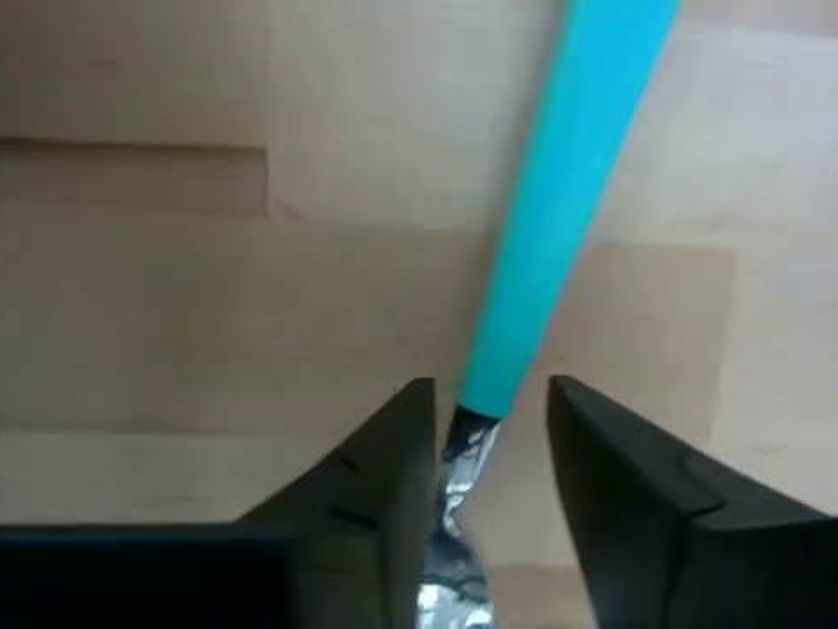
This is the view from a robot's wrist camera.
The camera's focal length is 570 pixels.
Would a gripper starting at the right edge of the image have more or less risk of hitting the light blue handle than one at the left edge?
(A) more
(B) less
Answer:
(A)
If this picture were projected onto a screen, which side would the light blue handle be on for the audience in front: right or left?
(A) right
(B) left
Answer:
(A)
